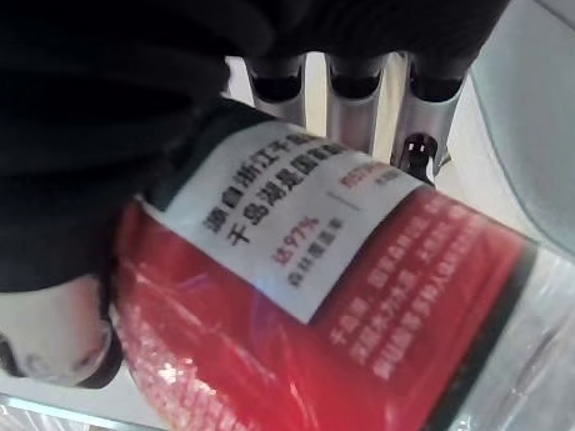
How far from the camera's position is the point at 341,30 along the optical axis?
0.063 metres

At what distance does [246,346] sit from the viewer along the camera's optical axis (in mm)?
63

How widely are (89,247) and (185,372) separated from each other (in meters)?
0.027

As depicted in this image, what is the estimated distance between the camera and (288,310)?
2.43 inches

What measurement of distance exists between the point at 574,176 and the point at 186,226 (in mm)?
444

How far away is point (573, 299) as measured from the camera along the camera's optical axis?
0.060 m

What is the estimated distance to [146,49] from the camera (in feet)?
0.160

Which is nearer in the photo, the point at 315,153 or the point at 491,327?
the point at 491,327

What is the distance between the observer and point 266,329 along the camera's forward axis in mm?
62

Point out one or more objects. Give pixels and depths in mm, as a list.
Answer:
- bottle [401, 349]: 56 mm

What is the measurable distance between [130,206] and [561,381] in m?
0.080

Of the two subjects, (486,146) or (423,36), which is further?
(486,146)

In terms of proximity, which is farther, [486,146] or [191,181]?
[486,146]

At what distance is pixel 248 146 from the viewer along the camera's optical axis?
77mm

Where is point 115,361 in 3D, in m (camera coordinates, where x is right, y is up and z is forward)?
(-0.039, -0.033, 0.086)

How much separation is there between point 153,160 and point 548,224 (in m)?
0.384

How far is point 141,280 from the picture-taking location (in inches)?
2.84

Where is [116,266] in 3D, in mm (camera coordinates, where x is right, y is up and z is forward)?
(-33, -10, 75)
